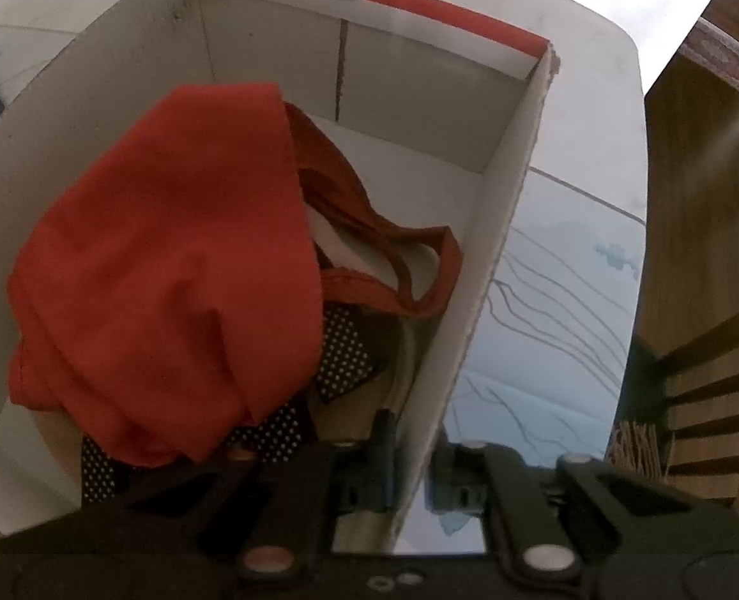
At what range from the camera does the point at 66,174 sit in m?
0.21

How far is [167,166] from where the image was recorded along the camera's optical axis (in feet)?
0.55

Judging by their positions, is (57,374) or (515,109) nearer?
(57,374)

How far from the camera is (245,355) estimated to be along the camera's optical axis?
6.30 inches

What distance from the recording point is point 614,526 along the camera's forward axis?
0.06 m

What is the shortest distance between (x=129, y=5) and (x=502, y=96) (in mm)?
203

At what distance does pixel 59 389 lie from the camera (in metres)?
0.15

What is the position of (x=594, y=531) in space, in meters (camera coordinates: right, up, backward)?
(0.036, -0.038, -0.064)

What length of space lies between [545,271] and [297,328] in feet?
0.53

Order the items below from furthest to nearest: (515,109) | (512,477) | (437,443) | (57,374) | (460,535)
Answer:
1. (515,109)
2. (460,535)
3. (57,374)
4. (437,443)
5. (512,477)

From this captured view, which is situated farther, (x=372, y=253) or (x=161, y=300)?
(x=372, y=253)

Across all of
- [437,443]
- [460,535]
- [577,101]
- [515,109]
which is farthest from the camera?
[577,101]

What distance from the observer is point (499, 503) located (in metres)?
0.07

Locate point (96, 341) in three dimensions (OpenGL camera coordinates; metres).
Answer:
(-0.095, -0.013, -0.144)

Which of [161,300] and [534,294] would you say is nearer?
[161,300]

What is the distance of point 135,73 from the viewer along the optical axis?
222 millimetres

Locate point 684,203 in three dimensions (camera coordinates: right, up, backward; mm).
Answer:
(988, 319, -1239)

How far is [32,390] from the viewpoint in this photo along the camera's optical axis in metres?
0.15

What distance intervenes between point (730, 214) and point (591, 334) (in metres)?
1.53

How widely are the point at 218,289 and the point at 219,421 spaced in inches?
1.80

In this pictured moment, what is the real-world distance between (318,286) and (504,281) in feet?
0.41

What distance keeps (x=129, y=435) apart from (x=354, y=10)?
216 mm

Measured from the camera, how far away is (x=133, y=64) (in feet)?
0.71
